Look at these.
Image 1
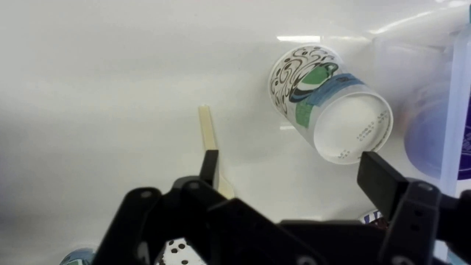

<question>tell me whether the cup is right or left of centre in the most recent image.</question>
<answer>right</answer>
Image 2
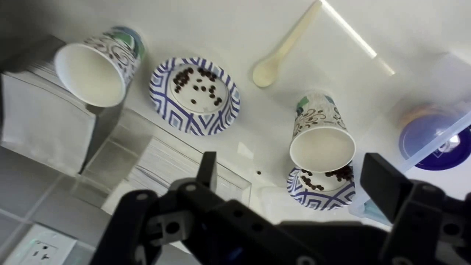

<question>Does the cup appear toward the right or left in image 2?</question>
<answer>left</answer>
